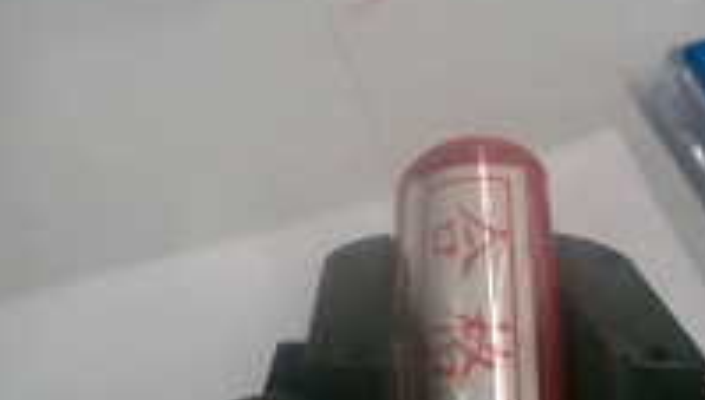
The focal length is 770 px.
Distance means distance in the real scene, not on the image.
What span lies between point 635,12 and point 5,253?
15.5 centimetres

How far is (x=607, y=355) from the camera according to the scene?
69 millimetres

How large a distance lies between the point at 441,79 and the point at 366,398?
0.12 m

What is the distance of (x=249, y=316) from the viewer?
0.485ft

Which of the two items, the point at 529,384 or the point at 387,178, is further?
the point at 387,178

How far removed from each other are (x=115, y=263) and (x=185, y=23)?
0.07m

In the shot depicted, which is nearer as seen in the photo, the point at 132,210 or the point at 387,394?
the point at 387,394

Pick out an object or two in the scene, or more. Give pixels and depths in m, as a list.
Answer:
- red stamp (480,320): 0.078 m

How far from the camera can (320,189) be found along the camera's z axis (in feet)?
0.55

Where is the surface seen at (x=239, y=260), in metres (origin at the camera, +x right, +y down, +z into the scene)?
(-0.022, 0.012, 0.155)

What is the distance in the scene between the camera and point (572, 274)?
8.5 centimetres

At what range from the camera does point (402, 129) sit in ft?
0.57

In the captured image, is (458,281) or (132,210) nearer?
(458,281)

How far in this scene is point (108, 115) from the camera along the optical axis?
0.18m

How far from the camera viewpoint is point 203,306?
0.15 metres

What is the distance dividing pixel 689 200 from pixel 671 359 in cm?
10.2

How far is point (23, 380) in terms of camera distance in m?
0.14

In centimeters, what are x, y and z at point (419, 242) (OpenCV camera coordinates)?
(0.8, 0.5, 8.6)
